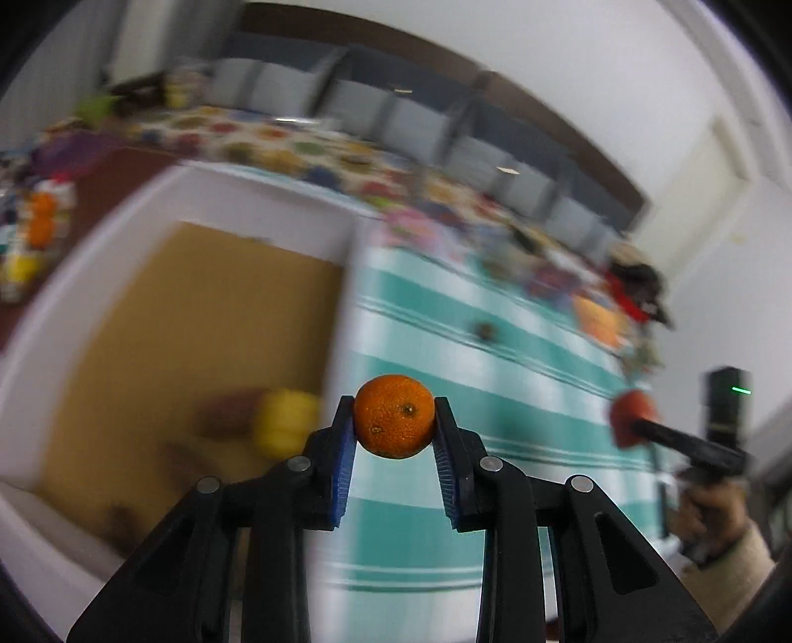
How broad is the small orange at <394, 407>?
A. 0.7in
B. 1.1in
B

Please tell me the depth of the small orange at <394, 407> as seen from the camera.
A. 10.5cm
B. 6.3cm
A

